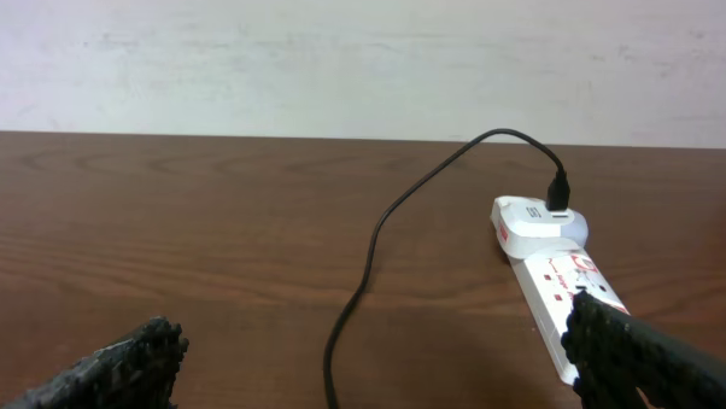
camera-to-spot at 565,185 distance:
328 millimetres
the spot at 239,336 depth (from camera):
297 millimetres
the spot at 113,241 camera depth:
392 millimetres
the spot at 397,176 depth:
516 millimetres
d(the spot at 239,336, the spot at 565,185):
290 millimetres
